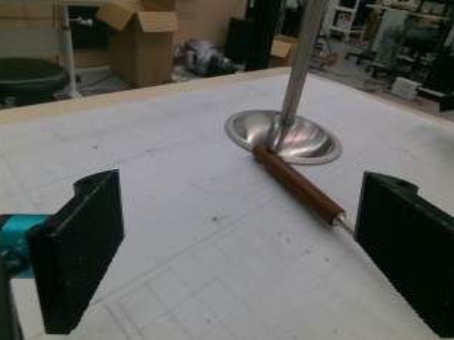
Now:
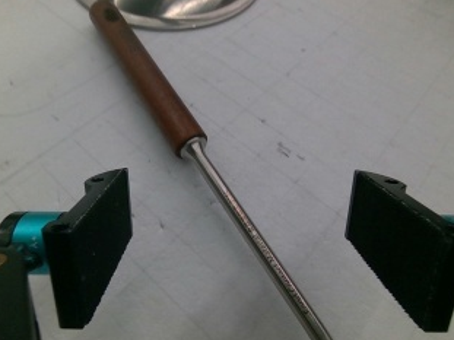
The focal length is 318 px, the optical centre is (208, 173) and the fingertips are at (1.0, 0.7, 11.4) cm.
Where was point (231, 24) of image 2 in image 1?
[329, 165]
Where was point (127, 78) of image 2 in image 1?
[280, 183]
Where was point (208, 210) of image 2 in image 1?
[350, 255]
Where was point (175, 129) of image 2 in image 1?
[326, 208]
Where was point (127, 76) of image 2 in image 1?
[280, 183]
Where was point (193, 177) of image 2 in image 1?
[337, 237]
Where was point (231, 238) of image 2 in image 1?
[370, 271]
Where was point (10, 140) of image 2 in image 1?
[224, 206]
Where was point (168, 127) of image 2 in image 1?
[322, 207]
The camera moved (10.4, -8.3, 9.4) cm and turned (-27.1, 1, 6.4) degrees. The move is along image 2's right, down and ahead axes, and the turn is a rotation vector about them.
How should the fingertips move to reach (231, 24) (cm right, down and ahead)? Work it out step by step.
In image 1: (329, 165)
Lens distortion: small
With the camera's turn undone = (329, 165) rotated by (27.1, -1, -6.4) degrees = (329, -15)
Disparity in x = 329 - 231 = 98 px
Pixels from centre = 329 - 208 = 121 px
Depth = (focal length * move right - pixels from centre * move ahead) / disparity = (318 * 10.4 - 121 * 9.4) / 98 = (3307.2 - 1137.4) / 98 = 2169.8 / 98 = 22.1 cm
Right of the camera = (x - centre x) * depth / focal length = (231 - 208) * 22.1 / 318 = 1.6 cm
Down from the camera = (y - centre y) * depth / focal length = (24 - 173) * 22.1 / 318 = -10.4 cm
Offset = (right, down, depth) - fingertips = (1.6, -10.4, 22.1) - (1.0, 0.7, 11.4) = (0.6, -11.1, 10.7) cm
Would closing now pinch that exact spot? no
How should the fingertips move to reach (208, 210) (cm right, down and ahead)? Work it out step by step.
In image 1: (350, 255)
Lens distortion: small
With the camera's turn undone = (350, 255) rotated by (27.1, -1, -6.4) degrees = (344, 86)
Disparity in x = 344 - 208 = 136 px
Pixels from centre = 344 - 208 = 136 px
Depth = (focal length * move right - pixels from centre * move ahead) / disparity = (318 * 10.4 - 136 * 9.4) / 136 = (3307.2 - 1278.4) / 136 = 2028.8 / 136 = 14.9 cm
Right of the camera = (x - centre x) * depth / focal length = (208 - 208) * 14.9 / 318 = 0.0 cm
Down from the camera = (y - centre y) * depth / focal length = (210 - 173) * 14.9 / 318 = 1.7 cm
Offset = (right, down, depth) - fingertips = (0.0, 1.7, 14.9) - (1.0, 0.7, 11.4) = (-1.0, 1.0, 3.5) cm
Would closing now pinch that exact spot? no
